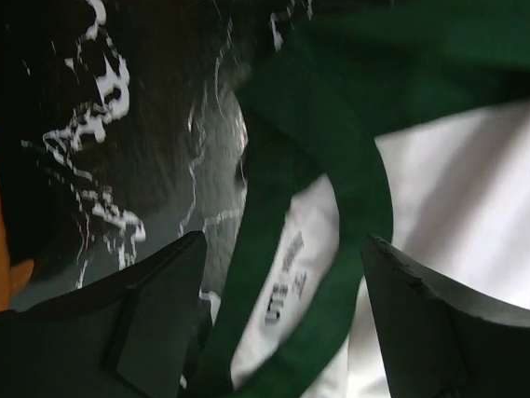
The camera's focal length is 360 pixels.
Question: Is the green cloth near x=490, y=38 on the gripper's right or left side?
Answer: right

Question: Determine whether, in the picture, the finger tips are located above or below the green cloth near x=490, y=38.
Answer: below

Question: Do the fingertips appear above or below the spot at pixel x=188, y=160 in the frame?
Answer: below

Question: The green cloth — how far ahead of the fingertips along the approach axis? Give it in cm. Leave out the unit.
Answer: 4.8

